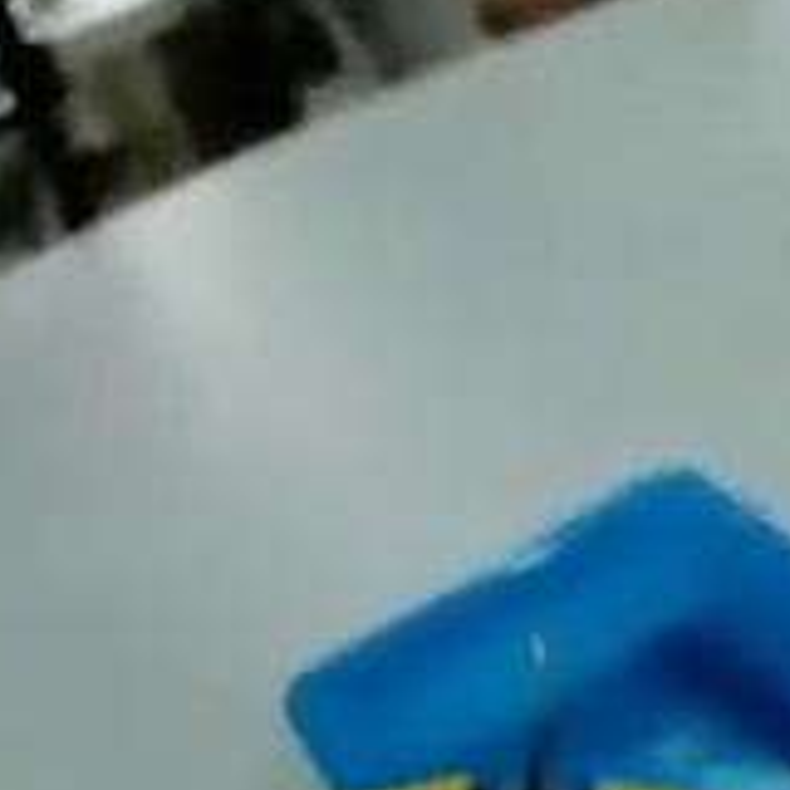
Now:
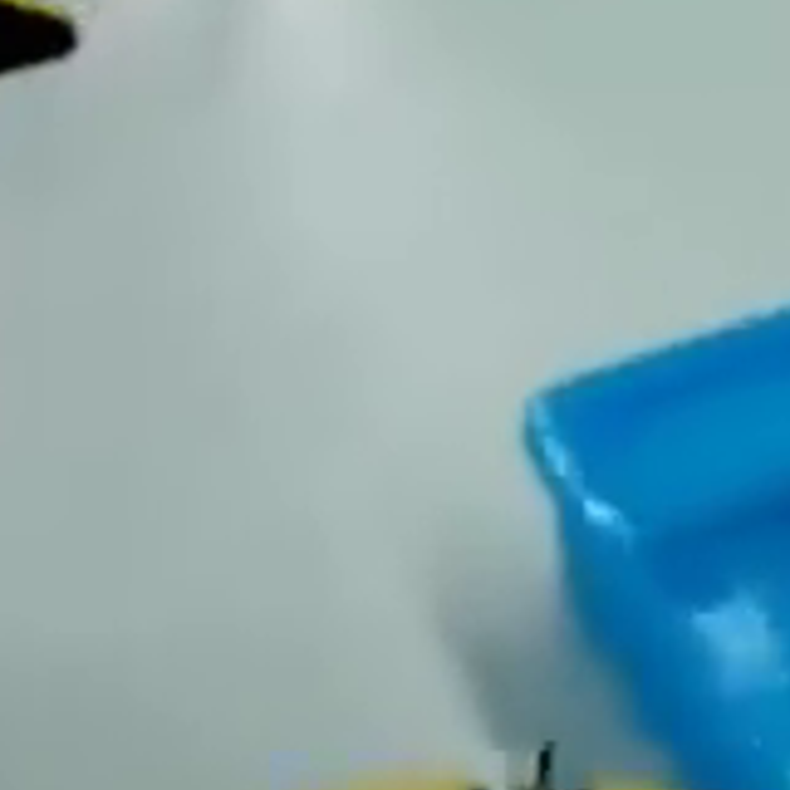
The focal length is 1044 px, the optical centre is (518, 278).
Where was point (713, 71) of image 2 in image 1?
[505, 283]
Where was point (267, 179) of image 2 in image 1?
[110, 484]
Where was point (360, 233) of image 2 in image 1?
[193, 523]
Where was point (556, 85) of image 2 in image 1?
[361, 334]
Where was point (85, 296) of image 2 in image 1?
out of view
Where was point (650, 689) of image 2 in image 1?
out of view
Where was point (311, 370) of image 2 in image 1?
[161, 663]
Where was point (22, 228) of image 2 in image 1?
out of view
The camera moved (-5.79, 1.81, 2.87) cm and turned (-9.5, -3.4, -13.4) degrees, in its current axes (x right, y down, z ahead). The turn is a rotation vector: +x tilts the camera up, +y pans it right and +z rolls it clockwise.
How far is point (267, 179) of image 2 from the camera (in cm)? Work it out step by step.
Same point in image 1: (110, 484)
Lens distortion: too large to triangulate
Depth ≈ 41.1 cm
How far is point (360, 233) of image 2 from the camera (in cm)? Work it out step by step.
Same point in image 1: (193, 523)
Lens distortion: too large to triangulate
Depth ≈ 37.6 cm
